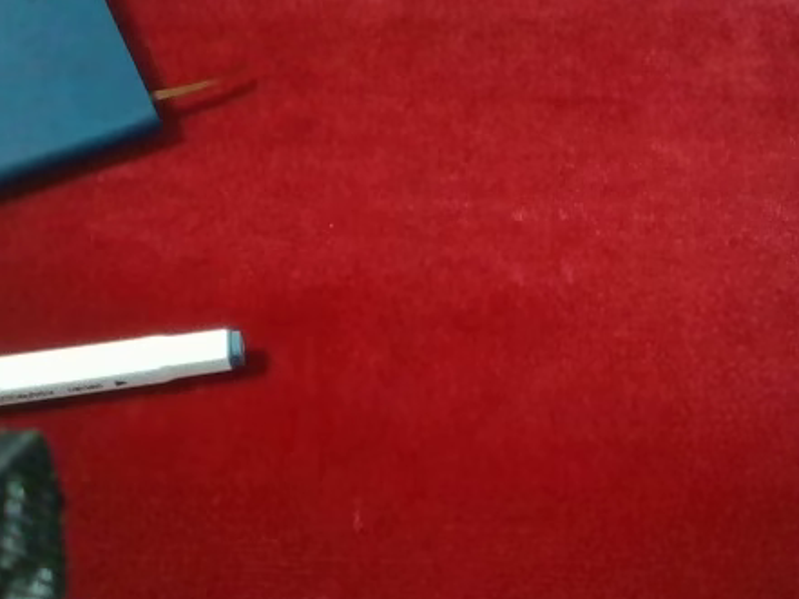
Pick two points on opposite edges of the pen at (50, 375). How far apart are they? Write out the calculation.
Real size ≈ 1.8 cm
Edge pixels: (47, 350), (53, 397)
Size in the image = √((53 - 47)² + (397 - 350)²) = 47 px
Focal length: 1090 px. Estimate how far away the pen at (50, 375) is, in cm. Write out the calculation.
Distance = focal length · real size / size in the image = 1090 · 1.8 / 47 = 41.7 cm
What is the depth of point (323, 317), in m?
0.434
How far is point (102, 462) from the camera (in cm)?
39.7
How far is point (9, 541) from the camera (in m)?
0.107
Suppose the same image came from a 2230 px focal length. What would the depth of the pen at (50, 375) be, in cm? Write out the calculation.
Distance = focal length · real size / size in the image = 2230 · 1.8 / 47 = 85.4 cm
